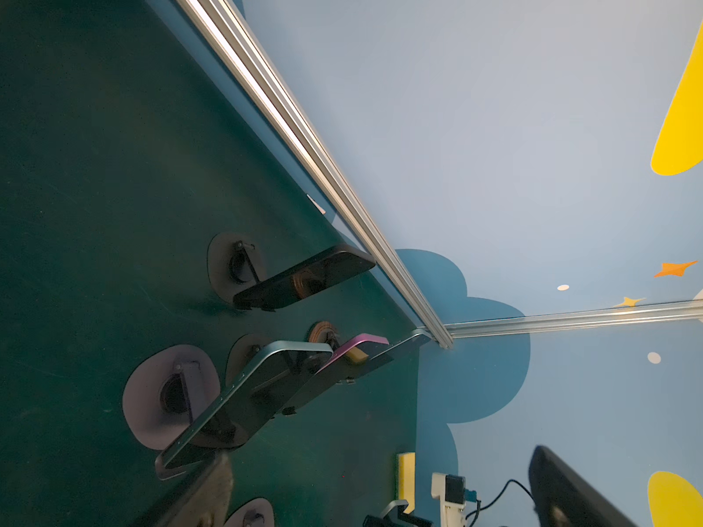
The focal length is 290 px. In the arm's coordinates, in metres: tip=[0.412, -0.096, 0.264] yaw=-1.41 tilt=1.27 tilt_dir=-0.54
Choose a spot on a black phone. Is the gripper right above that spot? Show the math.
Black phone: at (341, 262)
Going straight down, the gripper lands at: (37, 440)
Error right in the picture: about 0.116 m
Error up in the picture: about 0.137 m
Picture right, in the arm's axes = (cos(yaw), sin(yaw)) = (cos(-1.41), sin(-1.41)) = (0.160, -0.987)
Picture up, in the arm's axes = (-sin(yaw), cos(yaw)) = (0.987, 0.160)
Move = error right * picture right + error up * picture up = 0.116 * (0.160, -0.987) + 0.137 * (0.987, 0.160) = (0.154, -0.093) m
Target = tip + move = (0.412, -0.096) + (0.154, -0.093) = (0.566, -0.189) m
Length of the move = sqrt(0.154^2 + (-0.093)^2) = 0.180 m
Lined up (within 0.02 m)? 0.180 >= 0.02, so no
